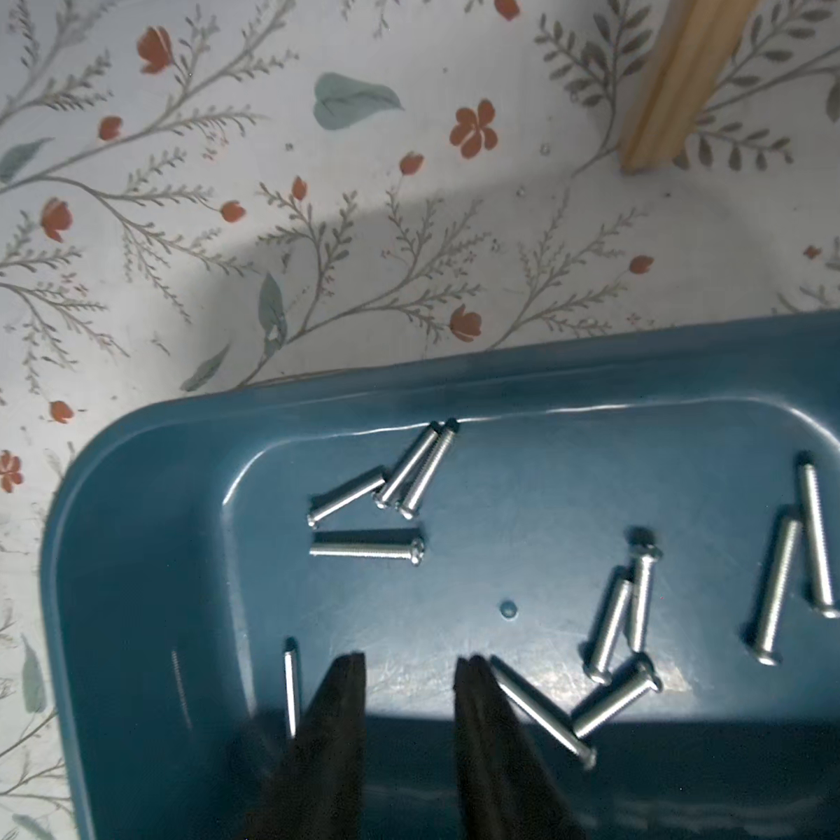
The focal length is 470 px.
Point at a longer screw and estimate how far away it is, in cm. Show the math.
Position in the image: (823, 599)
Opposite edges: (799, 462), (831, 617)
Size in pixels = √((831 − 799)² + (617 − 462)²) = 158 px
Real size ≈ 4.6 cm
Distance = focal length × real size / size in pixels = 470 × 4.6 / 158 = 13.7 cm
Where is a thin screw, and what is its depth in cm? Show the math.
Position in the image: (641, 680)
Opposite edges: (585, 737), (652, 668)
Size in pixels = √((652 − 585)² + (737 − 668)²) = 96 px
Real size ≈ 3.4 cm
Distance = focal length × real size / size in pixels = 470 × 3.4 / 96 = 16.6 cm
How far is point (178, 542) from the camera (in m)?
0.164
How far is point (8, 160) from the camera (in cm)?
20.2
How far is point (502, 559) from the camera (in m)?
0.167
